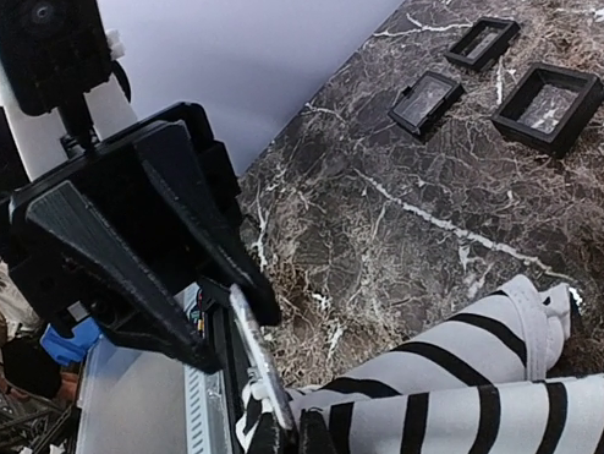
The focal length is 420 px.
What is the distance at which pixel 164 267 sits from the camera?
162mm

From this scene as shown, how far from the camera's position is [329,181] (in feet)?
1.56

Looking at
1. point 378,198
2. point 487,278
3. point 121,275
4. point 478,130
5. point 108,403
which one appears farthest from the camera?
point 108,403

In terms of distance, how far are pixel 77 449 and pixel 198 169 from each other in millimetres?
731

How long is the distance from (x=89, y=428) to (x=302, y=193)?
553mm

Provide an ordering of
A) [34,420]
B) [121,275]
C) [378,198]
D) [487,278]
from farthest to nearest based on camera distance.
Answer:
1. [34,420]
2. [378,198]
3. [487,278]
4. [121,275]

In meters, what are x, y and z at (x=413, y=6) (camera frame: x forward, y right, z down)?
(0.572, 0.176, -0.339)

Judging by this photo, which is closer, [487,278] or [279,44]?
[487,278]

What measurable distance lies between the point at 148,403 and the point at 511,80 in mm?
566

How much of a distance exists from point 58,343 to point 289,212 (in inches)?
26.56

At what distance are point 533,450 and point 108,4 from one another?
0.72 m

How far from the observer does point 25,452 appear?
0.74 meters

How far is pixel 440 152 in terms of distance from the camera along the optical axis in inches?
14.10

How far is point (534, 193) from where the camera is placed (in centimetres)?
26.0

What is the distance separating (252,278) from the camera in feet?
0.41

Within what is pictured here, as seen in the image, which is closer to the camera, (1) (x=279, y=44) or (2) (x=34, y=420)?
(1) (x=279, y=44)

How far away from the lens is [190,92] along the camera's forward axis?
25.43 inches

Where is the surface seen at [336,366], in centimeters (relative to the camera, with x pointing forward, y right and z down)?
(31.3, 2.7, 10.8)

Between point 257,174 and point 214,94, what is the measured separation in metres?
0.15

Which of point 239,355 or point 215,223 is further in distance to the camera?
point 239,355

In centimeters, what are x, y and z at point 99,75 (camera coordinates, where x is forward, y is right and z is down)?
(12.6, -7.0, -5.2)

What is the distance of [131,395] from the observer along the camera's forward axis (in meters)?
0.55

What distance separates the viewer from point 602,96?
0.24 m
